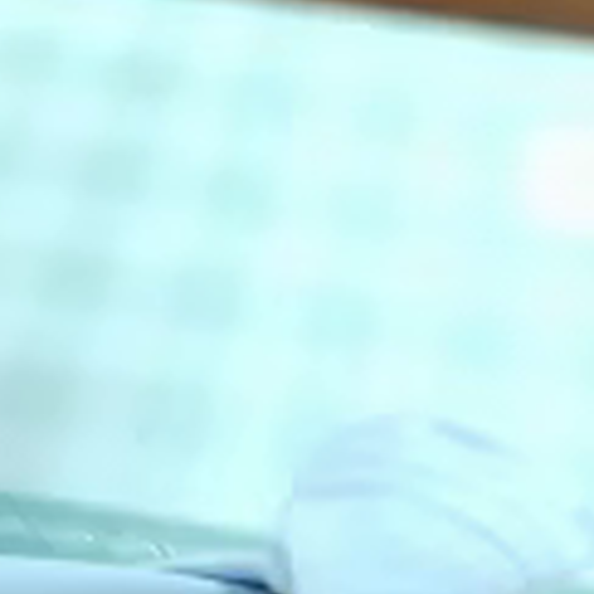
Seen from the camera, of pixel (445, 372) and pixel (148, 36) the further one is pixel (148, 36).
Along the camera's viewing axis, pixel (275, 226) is 27.4 inches out.
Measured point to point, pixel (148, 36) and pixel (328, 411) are 11.7 inches apart.
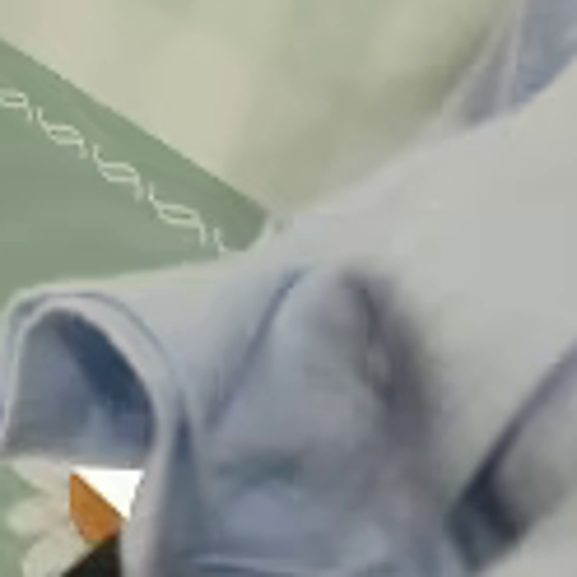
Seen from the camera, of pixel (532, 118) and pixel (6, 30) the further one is pixel (6, 30).
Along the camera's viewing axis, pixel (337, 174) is 13.8 inches out.
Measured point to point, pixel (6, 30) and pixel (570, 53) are 10.1 inches apart.
